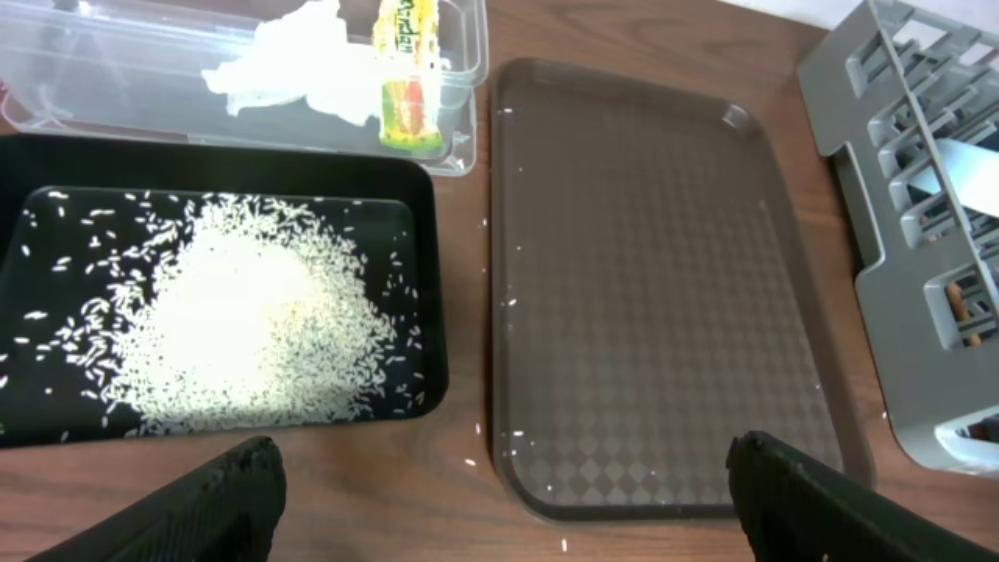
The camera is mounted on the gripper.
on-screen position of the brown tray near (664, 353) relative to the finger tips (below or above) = above
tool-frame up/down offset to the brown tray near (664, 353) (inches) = down by 6.0
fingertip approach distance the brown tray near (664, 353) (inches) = 10.2
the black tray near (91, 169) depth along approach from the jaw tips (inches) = 10.0
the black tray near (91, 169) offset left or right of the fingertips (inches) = left by 10.6
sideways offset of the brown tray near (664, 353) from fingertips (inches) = right by 5.0
